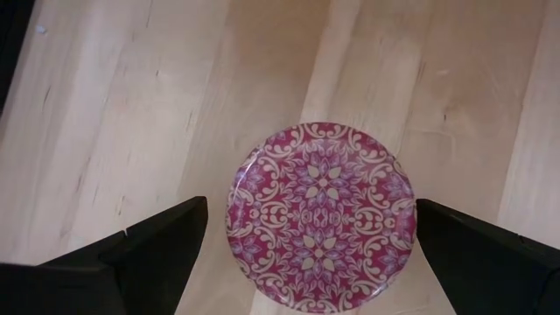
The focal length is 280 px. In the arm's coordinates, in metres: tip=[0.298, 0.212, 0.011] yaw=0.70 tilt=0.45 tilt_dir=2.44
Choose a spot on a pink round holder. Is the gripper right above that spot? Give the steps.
Pink round holder: pixel (319, 217)
Where the gripper would land: (308, 210)
Offset right in the image ≈ 0.003 m
Offset up in the image ≈ -0.001 m
Image right, in the arm's axes = (cos(yaw), sin(yaw)) = (cos(0.70), sin(0.70)) = (0.765, 0.644)
Image up, in the arm's axes = (-sin(yaw), cos(yaw)) = (-0.644, 0.765)
Move = offset right × image right + offset up × image up = 0.003 × (0.765, 0.644) + (-0.001) × (-0.644, 0.765) = (0.003, 0.001) m
New position = tip + move = (0.298, 0.212) + (0.003, 0.001) = (0.301, 0.213) m
Length of the move = √(0.003² + 0.001²) = 0.003 m
Lined up (within 0.02 m)? 0.003 < 0.02, so yes
